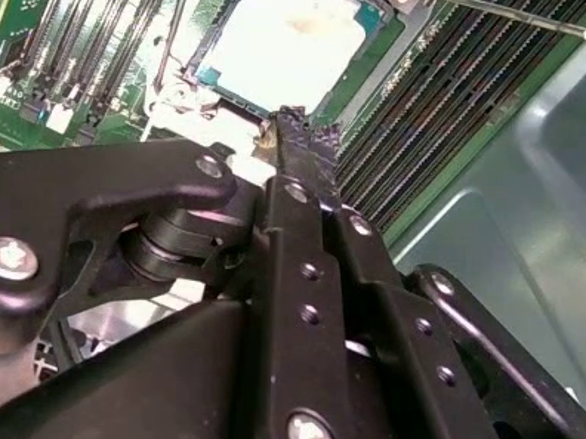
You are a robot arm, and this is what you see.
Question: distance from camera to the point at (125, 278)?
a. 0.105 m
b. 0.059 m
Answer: a

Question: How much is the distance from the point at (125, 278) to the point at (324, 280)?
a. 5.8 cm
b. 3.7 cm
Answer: b

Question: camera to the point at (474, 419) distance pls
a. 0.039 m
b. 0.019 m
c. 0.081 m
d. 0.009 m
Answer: c

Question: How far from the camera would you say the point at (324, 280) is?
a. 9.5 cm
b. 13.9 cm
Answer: a

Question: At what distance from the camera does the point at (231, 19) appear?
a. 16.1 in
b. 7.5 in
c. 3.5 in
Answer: b

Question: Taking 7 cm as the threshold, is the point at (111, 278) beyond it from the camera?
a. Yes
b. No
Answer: a

